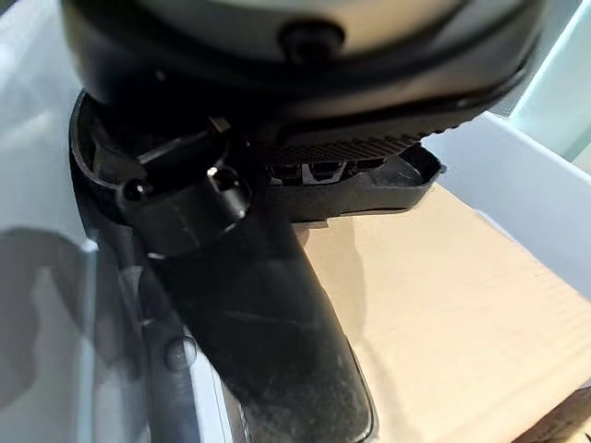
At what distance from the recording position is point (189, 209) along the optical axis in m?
0.060

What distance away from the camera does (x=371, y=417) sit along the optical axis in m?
0.093

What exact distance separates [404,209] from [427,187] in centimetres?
2.2

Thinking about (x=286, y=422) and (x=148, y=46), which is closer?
(x=148, y=46)

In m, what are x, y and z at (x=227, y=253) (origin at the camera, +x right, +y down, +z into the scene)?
(-0.016, 0.005, 0.065)

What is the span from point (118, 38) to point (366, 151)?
0.058 meters

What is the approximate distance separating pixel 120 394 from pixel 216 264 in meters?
0.078

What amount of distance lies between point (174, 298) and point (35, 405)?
7.8 cm

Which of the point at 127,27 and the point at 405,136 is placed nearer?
the point at 127,27

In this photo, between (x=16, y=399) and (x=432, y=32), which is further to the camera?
(x=16, y=399)

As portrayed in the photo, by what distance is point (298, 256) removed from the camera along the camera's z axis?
7.4 cm

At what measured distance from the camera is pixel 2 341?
7.2cm

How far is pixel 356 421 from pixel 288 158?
82mm

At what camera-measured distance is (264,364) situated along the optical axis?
7.3 centimetres

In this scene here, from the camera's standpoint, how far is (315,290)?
0.077m

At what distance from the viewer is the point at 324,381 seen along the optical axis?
0.254ft

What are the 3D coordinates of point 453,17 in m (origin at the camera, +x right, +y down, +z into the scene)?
(0.025, -0.034, 0.044)

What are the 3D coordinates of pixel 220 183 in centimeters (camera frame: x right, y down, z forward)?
(-1.6, -1.1, 6.1)

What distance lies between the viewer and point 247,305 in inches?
2.71

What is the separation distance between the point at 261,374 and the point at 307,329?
1.7 cm

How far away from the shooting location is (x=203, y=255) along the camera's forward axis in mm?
64
